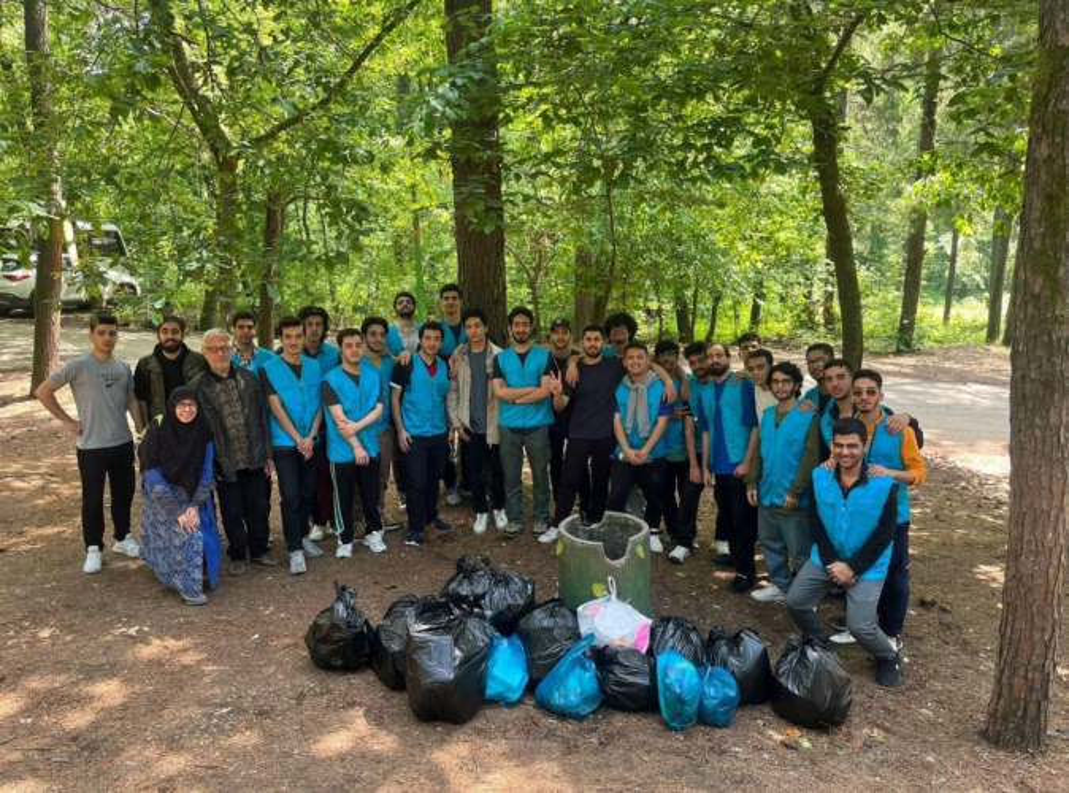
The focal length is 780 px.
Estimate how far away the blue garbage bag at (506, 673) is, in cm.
412.9
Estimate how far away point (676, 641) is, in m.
4.238
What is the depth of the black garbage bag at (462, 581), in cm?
468.8
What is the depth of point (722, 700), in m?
3.996
